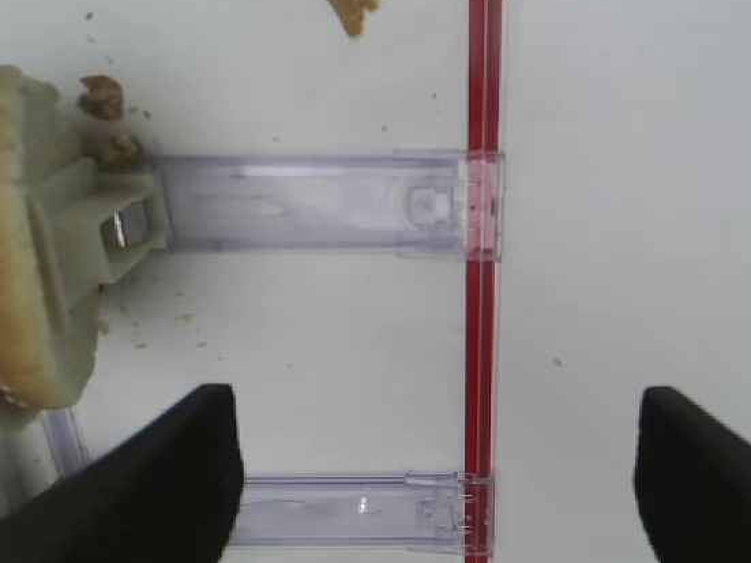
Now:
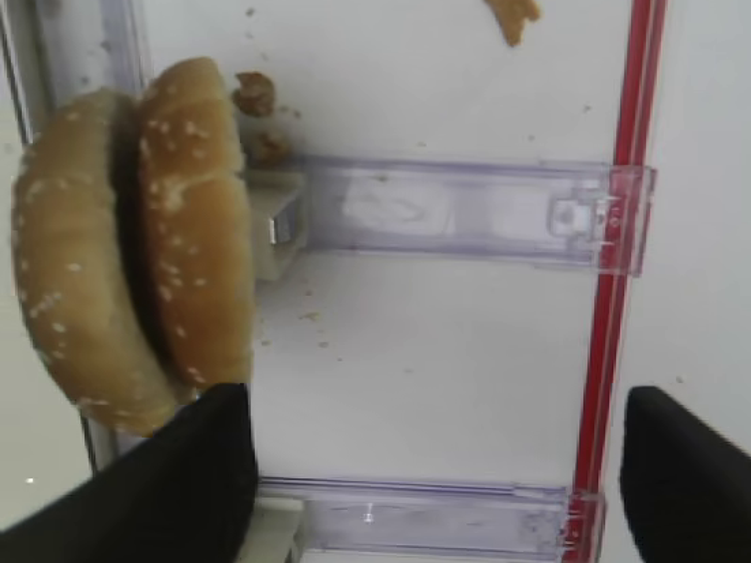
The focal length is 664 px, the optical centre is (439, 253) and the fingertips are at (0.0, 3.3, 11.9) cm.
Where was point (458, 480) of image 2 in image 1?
[349, 471]
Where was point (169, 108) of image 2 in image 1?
out of view
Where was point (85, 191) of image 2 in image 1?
out of view
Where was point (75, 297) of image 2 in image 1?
out of view
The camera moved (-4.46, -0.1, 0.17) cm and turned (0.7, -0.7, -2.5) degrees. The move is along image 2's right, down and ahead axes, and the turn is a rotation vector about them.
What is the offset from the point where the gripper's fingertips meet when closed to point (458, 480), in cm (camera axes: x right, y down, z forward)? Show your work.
In image 1: (349, 471)
Lens distortion: small
With the camera's turn undone = (349, 471) rotated by (-0.7, 0.7, 2.5) degrees = (347, 476)
Shift in x = 347 - 458 = -111 px
Pixels from centre = 347 - 439 = -92 px
Depth = (focal length * move right - pixels from centre * move ahead) / shift = (664 * (-4.46) - (-92) * 0.17) / (-111) = (-2961.44 - (-15.64)) / (-111) = -2945.8 / (-111) = 26.5 cm
Right of the camera = (x - centre x) * depth / focal length = (458 - 439) * 26.5 / 664 = 0.8 cm
Down from the camera = (y - centre y) * depth / focal length = (480 - 253) * 26.5 / 664 = 9.1 cm
From the fingertips = (right, down, depth) - fingertips = (0.8, 9.1, 26.5) - (0.0, 3.3, 11.9) = (0.8, 5.8, 14.6) cm
Would closing now pinch that exact spot? no
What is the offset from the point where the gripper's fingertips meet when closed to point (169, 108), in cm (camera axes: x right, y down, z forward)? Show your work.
In image 1: out of view, so can't triangulate
Depth: about 14.8 cm
Right of the camera = (x - centre x) * depth / focal length = (169 - 439) * 14.8 / 664 = -6.0 cm
Down from the camera = (y - centre y) * depth / focal length = (108 - 253) * 14.8 / 664 = -3.2 cm
From the fingertips = (right, down, depth) - fingertips = (-6.0, -3.2, 14.8) - (0.0, 3.3, 11.9) = (-6.0, -6.5, 2.9) cm
Would closing now pinch that exact spot? no
